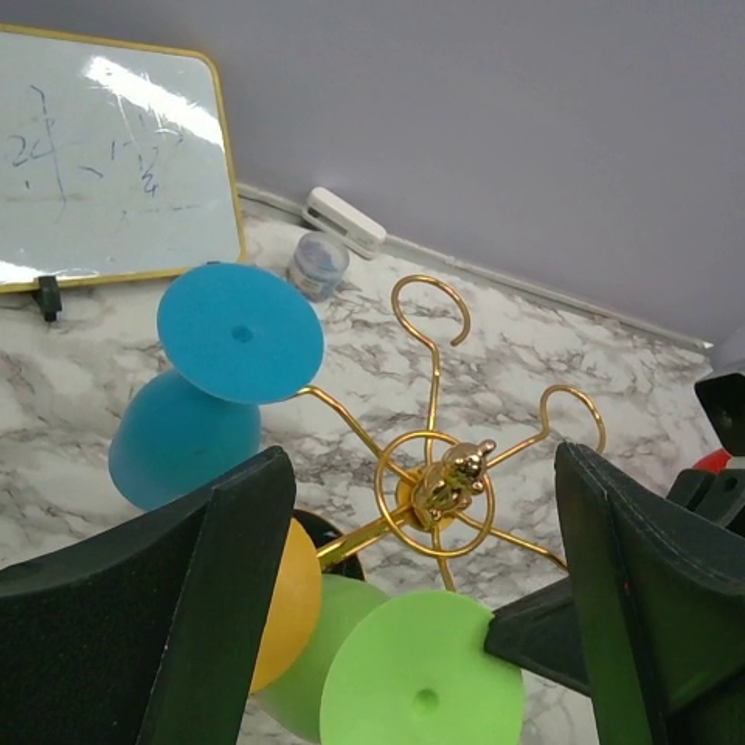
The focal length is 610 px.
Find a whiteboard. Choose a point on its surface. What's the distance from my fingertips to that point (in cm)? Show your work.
Where the fingertips would meet: pixel (423, 456), depth ≈ 14.9 cm
Whiteboard: pixel (93, 169), depth ≈ 53.6 cm
Forward = object depth - fingertip depth = 53.6 - 14.9 = 38.7 cm
Right of the fingertips ≈ -31.2 cm
Down from the fingertips ≈ -20.6 cm
Straight-line distance = sqrt(forward^2 + right^2 + down^2) = sqrt(38.7^2 + (-31.2)^2 + (-20.6)^2) = 53.8 cm
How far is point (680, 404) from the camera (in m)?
0.964
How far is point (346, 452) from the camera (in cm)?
62.1
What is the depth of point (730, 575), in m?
0.070
